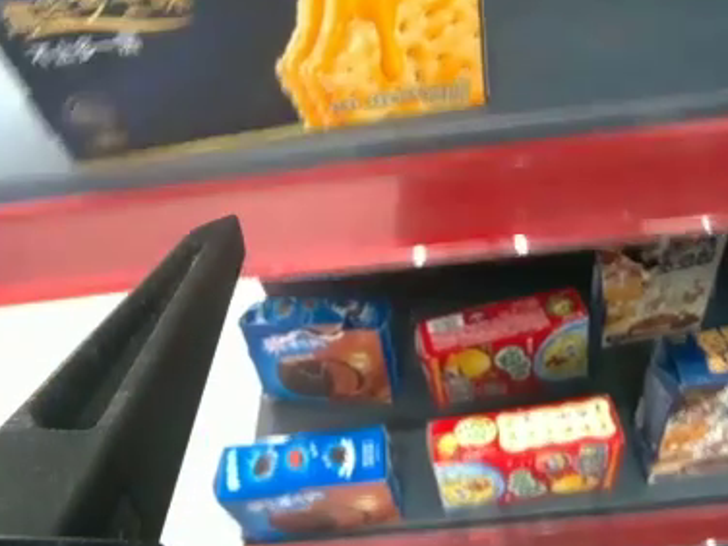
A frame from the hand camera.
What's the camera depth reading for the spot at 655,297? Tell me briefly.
I'd estimate 532 mm.
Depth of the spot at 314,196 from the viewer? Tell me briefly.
That's 235 mm.
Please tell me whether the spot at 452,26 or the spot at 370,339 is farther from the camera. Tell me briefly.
The spot at 370,339 is the more distant one.
